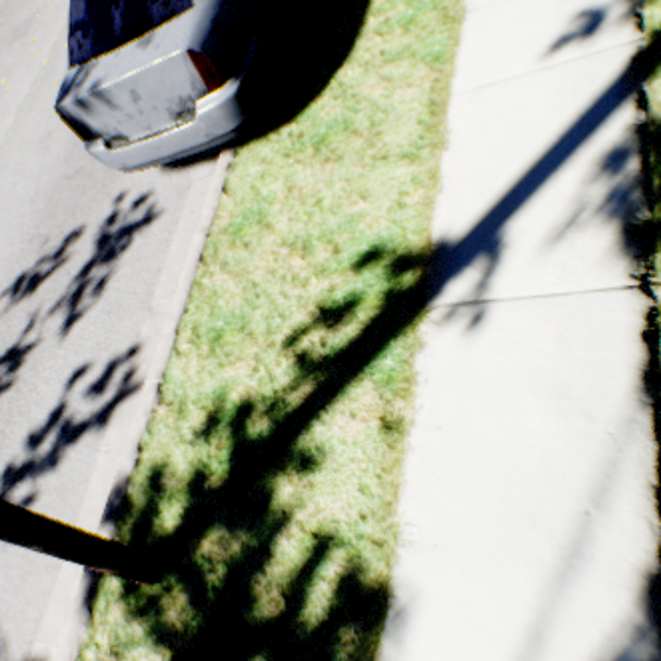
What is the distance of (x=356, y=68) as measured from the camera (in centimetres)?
535

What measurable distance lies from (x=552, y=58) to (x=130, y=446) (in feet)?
12.6

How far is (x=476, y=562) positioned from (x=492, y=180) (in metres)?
2.31

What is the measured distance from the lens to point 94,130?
5475mm

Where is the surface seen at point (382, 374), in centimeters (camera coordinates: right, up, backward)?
(29, -26, -370)

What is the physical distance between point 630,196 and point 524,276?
681mm

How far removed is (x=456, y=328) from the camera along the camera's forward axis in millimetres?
3642

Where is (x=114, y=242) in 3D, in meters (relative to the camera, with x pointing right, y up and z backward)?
(-2.06, 0.83, -5.99)

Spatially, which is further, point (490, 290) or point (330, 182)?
point (330, 182)

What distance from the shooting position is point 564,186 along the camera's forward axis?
3.80 metres

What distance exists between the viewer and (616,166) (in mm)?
3709

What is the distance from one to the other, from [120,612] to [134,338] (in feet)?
7.20

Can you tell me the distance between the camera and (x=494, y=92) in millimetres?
4463

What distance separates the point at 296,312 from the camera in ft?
14.0

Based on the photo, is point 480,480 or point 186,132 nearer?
point 480,480

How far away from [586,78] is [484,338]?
1.87 meters

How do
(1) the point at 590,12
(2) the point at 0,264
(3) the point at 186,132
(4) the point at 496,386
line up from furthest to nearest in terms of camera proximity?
(2) the point at 0,264 → (3) the point at 186,132 → (1) the point at 590,12 → (4) the point at 496,386

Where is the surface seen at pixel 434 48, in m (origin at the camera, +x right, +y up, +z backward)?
(0.77, 2.12, -5.00)

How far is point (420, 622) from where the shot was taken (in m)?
2.92

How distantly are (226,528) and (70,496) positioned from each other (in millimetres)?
1586

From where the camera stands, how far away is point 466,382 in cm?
344

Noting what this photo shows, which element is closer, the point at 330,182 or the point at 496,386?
the point at 496,386

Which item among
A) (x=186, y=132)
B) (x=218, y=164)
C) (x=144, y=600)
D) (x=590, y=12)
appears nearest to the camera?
(x=144, y=600)
